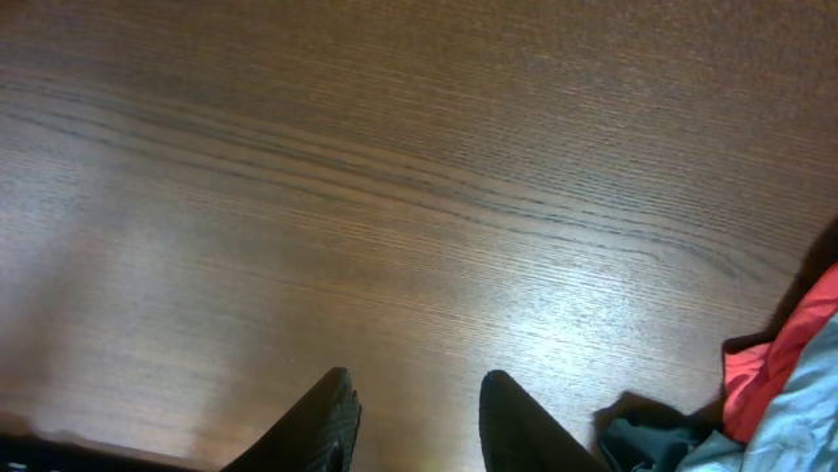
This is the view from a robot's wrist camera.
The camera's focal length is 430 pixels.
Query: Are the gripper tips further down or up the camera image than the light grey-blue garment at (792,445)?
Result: up
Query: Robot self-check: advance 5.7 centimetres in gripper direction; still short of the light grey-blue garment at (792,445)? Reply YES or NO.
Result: YES
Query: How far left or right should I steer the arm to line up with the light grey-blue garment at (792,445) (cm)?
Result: right: 24
